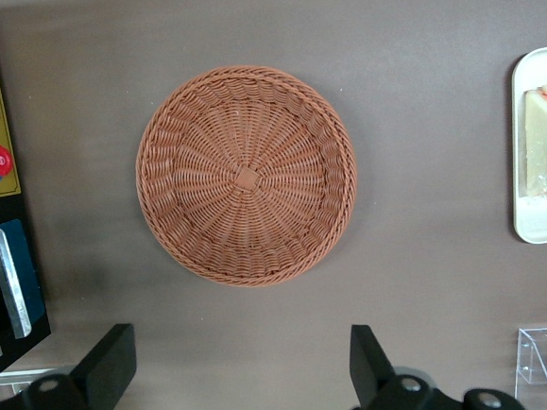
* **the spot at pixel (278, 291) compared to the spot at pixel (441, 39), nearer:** the spot at pixel (441, 39)
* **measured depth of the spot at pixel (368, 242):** 54.5cm
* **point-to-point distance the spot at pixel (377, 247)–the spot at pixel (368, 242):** 1.6cm
